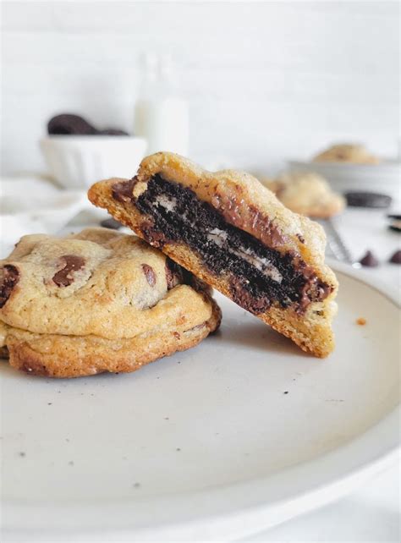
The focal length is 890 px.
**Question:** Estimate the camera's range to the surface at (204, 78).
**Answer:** 115 cm

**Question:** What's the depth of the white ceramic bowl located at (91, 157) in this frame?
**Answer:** 82 cm

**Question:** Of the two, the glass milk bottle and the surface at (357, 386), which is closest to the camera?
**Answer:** The surface at (357, 386)

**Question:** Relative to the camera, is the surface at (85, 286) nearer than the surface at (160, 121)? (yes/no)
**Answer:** Yes

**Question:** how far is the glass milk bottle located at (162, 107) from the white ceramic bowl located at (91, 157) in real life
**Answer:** 20 cm

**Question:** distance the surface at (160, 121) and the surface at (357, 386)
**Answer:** 59 cm

